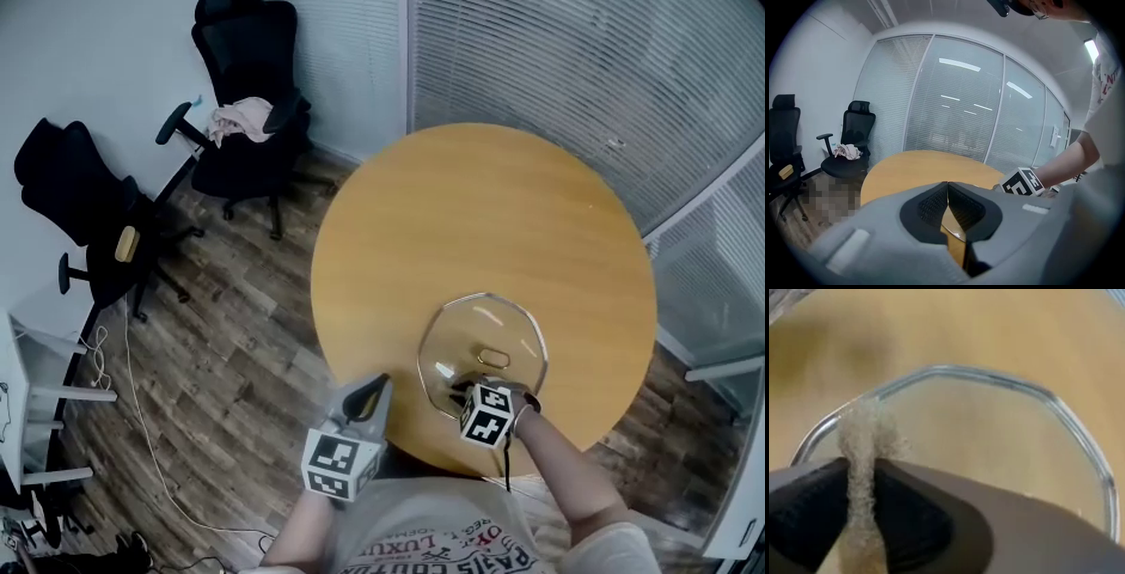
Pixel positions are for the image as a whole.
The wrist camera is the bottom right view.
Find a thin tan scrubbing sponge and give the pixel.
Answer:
(862, 458)

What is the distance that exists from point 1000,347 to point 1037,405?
7.8 cm

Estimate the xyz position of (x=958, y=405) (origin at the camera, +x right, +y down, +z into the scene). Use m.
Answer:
(0.010, -0.023, 0.196)

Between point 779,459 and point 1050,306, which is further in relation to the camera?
point 1050,306

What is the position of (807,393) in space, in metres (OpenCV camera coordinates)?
(-0.118, -0.027, 0.151)

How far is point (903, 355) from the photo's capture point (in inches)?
7.64

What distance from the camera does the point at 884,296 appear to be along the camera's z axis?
209 millimetres

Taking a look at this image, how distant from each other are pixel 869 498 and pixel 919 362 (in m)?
0.138

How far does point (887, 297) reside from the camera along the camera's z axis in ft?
0.689

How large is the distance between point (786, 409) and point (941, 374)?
14.7cm

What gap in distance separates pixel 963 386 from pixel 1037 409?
0.083m

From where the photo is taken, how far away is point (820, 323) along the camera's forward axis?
6.67 inches

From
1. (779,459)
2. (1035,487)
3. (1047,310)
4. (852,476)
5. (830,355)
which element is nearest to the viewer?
(852,476)

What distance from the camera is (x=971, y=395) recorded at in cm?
20.3

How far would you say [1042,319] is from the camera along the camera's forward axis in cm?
29.2

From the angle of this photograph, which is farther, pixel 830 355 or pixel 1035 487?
pixel 1035 487

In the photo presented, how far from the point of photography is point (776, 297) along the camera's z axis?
0.840m

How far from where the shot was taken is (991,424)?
0.665 ft
